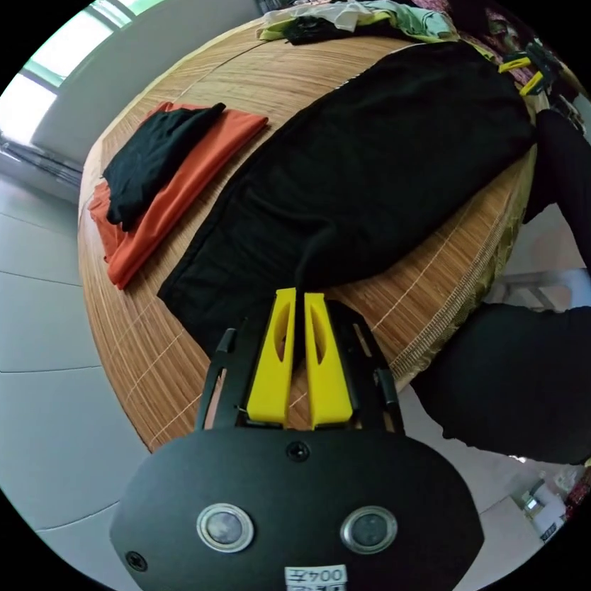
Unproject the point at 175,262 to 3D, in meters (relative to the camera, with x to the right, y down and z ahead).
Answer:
(-0.156, -0.043, 0.231)

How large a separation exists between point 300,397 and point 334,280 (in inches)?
4.39

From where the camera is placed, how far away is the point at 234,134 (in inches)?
8.66

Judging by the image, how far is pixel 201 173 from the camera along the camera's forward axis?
0.224m

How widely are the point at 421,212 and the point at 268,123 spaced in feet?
0.797

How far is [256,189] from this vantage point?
200 millimetres

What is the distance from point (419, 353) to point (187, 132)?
0.420m

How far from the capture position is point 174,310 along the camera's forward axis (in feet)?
0.703

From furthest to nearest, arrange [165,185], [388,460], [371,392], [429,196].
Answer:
[165,185], [429,196], [371,392], [388,460]

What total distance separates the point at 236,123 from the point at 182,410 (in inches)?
15.54

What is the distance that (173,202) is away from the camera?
0.228m

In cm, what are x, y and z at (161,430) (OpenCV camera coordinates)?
(-17.1, 17.1, 18.5)

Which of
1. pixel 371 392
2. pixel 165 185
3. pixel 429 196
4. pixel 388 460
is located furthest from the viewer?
pixel 165 185

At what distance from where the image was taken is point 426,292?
15.2cm

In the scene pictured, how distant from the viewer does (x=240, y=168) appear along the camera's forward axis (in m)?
0.208

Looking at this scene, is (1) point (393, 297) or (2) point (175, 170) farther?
(2) point (175, 170)

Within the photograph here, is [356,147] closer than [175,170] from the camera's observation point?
Yes

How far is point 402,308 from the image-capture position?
0.156 meters

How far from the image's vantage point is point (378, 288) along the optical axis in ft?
0.535

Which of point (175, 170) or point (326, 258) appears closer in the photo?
point (326, 258)

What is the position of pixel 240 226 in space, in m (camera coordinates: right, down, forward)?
(-0.058, -0.073, 0.200)

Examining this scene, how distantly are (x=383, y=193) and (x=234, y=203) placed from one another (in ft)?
0.522

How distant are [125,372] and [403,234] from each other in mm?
379
